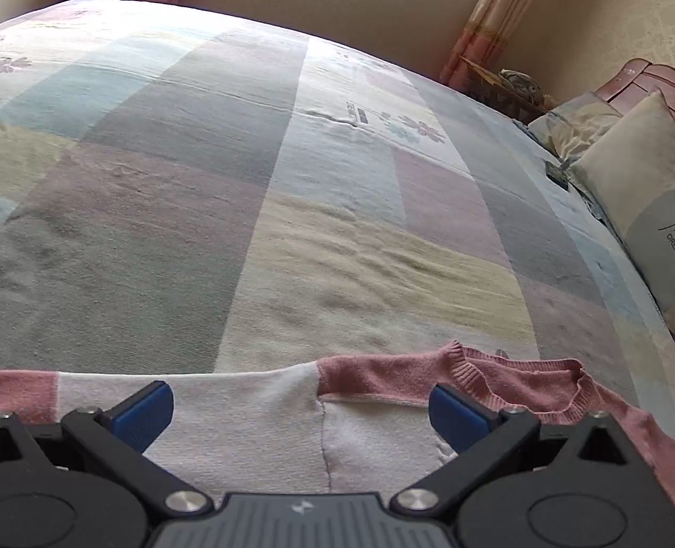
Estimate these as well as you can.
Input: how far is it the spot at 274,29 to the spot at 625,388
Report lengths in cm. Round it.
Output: Looks like 127 cm.
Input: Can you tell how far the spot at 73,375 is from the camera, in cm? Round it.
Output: Roughly 21 cm from the viewpoint.
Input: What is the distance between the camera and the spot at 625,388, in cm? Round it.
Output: Depth: 44 cm.
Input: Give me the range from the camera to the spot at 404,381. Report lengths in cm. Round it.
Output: Looks like 31 cm.
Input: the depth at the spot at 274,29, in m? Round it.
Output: The depth is 1.06 m.
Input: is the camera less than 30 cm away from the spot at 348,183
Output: no
